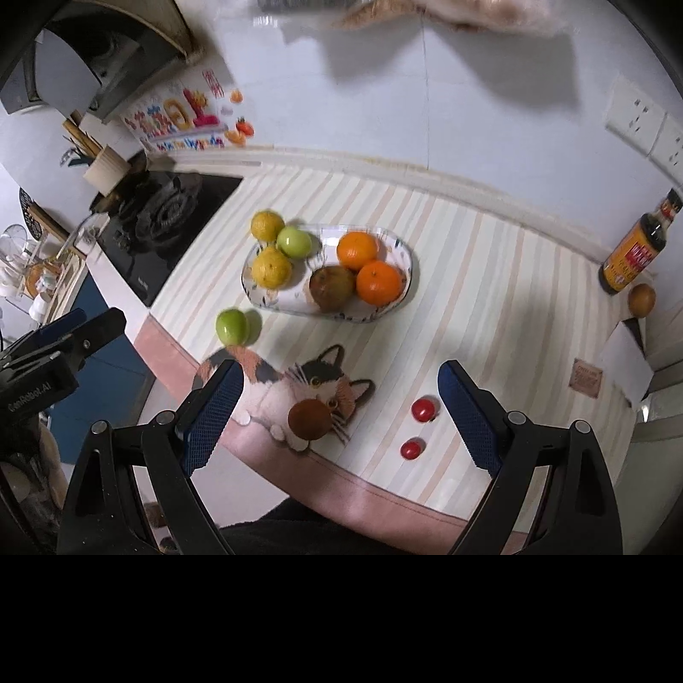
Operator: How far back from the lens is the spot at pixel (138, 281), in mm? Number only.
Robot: 527
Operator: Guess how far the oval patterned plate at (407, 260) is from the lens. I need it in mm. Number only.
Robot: 370
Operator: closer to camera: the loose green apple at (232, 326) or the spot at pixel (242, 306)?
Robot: loose green apple at (232, 326)
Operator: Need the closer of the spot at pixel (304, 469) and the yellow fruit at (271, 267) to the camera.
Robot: spot at pixel (304, 469)
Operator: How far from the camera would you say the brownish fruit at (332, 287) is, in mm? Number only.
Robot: 338
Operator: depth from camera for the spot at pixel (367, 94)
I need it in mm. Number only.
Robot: 331
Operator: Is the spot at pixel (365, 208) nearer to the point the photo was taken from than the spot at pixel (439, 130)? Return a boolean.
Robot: False
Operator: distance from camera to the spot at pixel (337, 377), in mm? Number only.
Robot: 344
